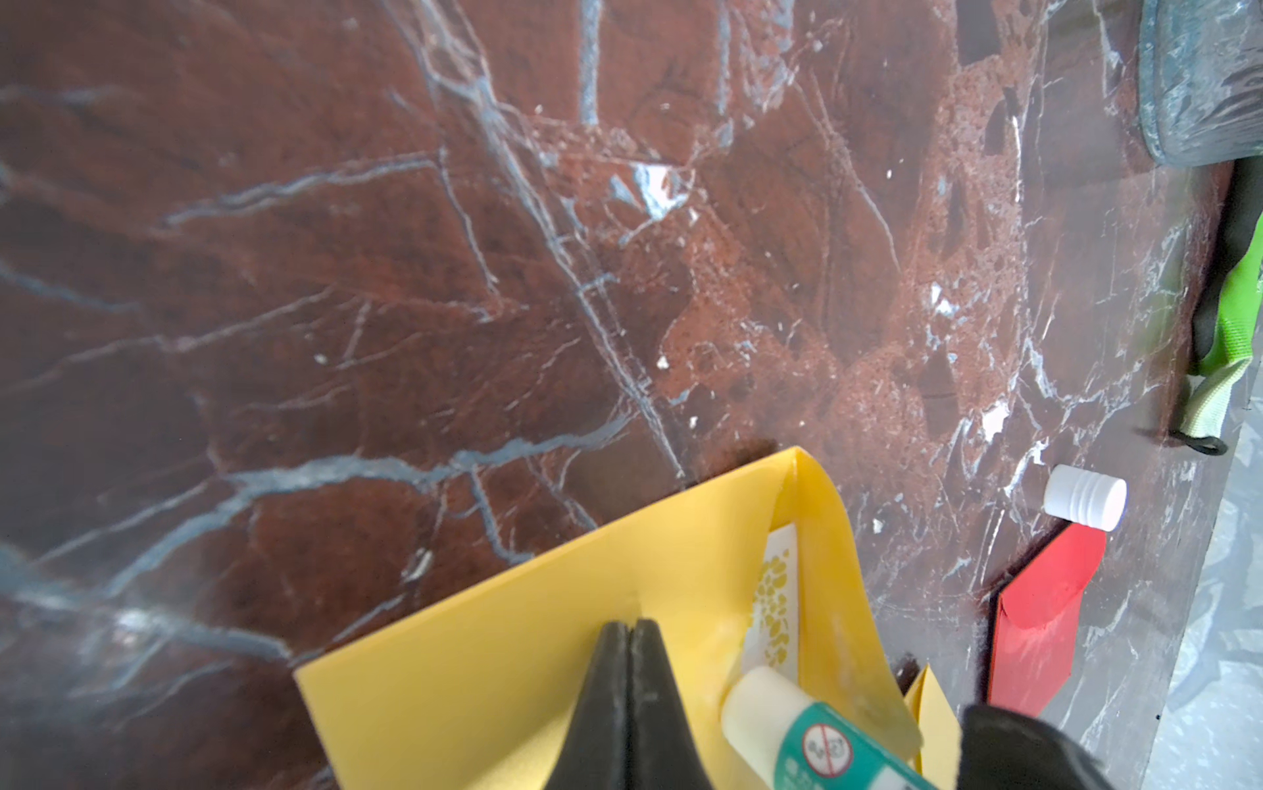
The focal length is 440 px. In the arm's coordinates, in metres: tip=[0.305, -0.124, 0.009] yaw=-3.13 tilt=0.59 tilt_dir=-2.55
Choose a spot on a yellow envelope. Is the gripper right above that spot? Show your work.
Yellow envelope: at (512, 671)
Going straight down, the gripper lands at: (618, 630)
Gap right in the image ≈ -0.025 m
Gap up in the image ≈ 0.001 m
Image right, in the arm's axes = (cos(yaw), sin(yaw)) = (cos(-3.13), sin(-3.13)) = (-1.000, -0.012)
Image up, in the arm's axes = (-sin(yaw), cos(yaw)) = (0.012, -1.000)
Move = gap right * image right + gap up * image up = -0.025 * (-1.000, -0.012) + 0.001 * (0.012, -1.000) = (0.025, -0.001) m
New position = tip + move = (0.305, -0.124) + (0.025, -0.001) = (0.330, -0.125) m
Distance to move = sqrt(0.025^2 + (-0.001)^2) = 0.025 m
Lined up (within 0.02 m)? 0.025 >= 0.02, so no
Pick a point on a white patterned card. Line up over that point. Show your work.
White patterned card: at (775, 602)
Going straight down, the gripper lands at: (618, 630)
Gap right in the image ≈ 0.047 m
Gap up in the image ≈ -0.008 m, after correcting for the viewing angle (in raw pixels, the point is above the landing spot)
Image right, in the arm's axes = (cos(yaw), sin(yaw)) = (cos(-3.13), sin(-3.13)) = (-1.000, -0.012)
Image up, in the arm's axes = (-sin(yaw), cos(yaw)) = (0.012, -1.000)
Move = gap right * image right + gap up * image up = 0.047 * (-1.000, -0.012) + (-0.008) * (0.012, -1.000) = (-0.047, 0.007) m
New position = tip + move = (0.305, -0.124) + (-0.047, 0.007) = (0.258, -0.117) m
Distance to move = sqrt((-0.047)^2 + 0.007^2) = 0.048 m
Lined up before the move (within 0.02 m)? 0.048 >= 0.02, so no
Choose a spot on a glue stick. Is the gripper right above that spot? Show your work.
Glue stick: at (808, 731)
Going straight down, the gripper lands at: (618, 630)
Gap right in the image ≈ 0.036 m
Gap up in the image ≈ -0.021 m
Image right, in the arm's axes = (cos(yaw), sin(yaw)) = (cos(-3.13), sin(-3.13)) = (-1.000, -0.012)
Image up, in the arm's axes = (-sin(yaw), cos(yaw)) = (0.012, -1.000)
Move = gap right * image right + gap up * image up = 0.036 * (-1.000, -0.012) + (-0.021) * (0.012, -1.000) = (-0.036, 0.021) m
New position = tip + move = (0.305, -0.124) + (-0.036, 0.021) = (0.269, -0.103) m
Distance to move = sqrt((-0.036)^2 + 0.021^2) = 0.042 m
Lined up (within 0.02 m)? 0.042 >= 0.02, so no
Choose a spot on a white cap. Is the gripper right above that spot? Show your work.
White cap: at (1086, 496)
Going straight down, the gripper lands at: (618, 630)
Gap right in the image ≈ 0.234 m
Gap up in the image ≈ -0.011 m, after correcting for the viewing angle (in raw pixels, the point is above the landing spot)
Image right, in the arm's axes = (cos(yaw), sin(yaw)) = (cos(-3.13), sin(-3.13)) = (-1.000, -0.012)
Image up, in the arm's axes = (-sin(yaw), cos(yaw)) = (0.012, -1.000)
Move = gap right * image right + gap up * image up = 0.234 * (-1.000, -0.012) + (-0.011) * (0.012, -1.000) = (-0.234, 0.008) m
New position = tip + move = (0.305, -0.124) + (-0.234, 0.008) = (0.071, -0.116) m
Distance to move = sqrt((-0.234)^2 + 0.008^2) = 0.234 m
Lined up (within 0.02 m)? 0.234 >= 0.02, so no
